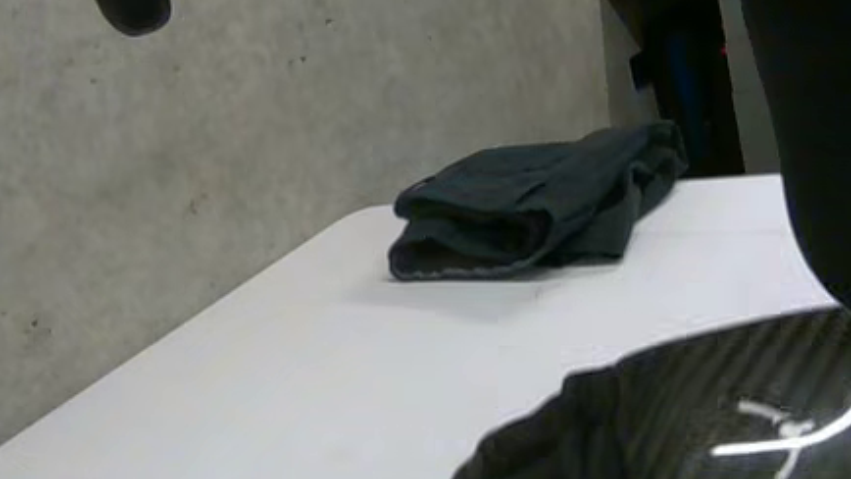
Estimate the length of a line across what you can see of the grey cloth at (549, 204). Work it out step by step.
Real size: about 25.6 cm
Edges: (405, 228), (672, 184)
Size in the image = sqrt((672 - 405)^2 + (228 - 184)^2) = 271 px
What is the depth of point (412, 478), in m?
0.44
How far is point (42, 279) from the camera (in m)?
0.69
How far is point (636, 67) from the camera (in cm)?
191.1
